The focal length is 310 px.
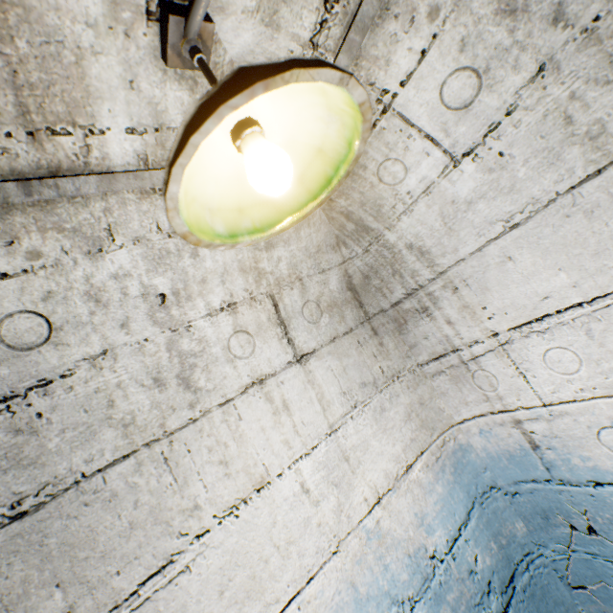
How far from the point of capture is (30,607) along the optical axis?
772mm

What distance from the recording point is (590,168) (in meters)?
0.90

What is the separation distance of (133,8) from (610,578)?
251 cm

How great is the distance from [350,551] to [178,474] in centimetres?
69

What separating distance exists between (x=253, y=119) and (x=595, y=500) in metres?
1.82

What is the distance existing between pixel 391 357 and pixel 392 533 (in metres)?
0.75

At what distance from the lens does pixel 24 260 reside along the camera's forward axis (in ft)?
2.76

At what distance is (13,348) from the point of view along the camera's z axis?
864mm

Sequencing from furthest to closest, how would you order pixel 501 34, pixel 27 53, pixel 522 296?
pixel 522 296 → pixel 501 34 → pixel 27 53

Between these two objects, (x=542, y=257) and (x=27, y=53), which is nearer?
(x=27, y=53)

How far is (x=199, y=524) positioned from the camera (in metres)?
0.99

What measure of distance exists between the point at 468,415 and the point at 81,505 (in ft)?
5.19

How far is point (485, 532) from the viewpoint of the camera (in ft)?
4.62

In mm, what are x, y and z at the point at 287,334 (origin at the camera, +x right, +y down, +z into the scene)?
(-83, 126, 1367)

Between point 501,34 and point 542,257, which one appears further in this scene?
point 542,257

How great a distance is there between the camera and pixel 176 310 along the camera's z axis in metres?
1.12

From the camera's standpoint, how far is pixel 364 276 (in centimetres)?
162

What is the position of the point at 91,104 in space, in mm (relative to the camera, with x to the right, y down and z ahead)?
(-537, -504, 766)

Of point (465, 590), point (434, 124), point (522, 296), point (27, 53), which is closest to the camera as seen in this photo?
point (27, 53)

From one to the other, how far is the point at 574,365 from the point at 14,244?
1.82 m

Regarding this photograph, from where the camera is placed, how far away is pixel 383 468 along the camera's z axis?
1331 mm

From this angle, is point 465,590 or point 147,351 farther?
point 465,590

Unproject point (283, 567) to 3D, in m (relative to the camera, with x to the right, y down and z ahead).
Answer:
(-0.08, 0.88, 1.03)
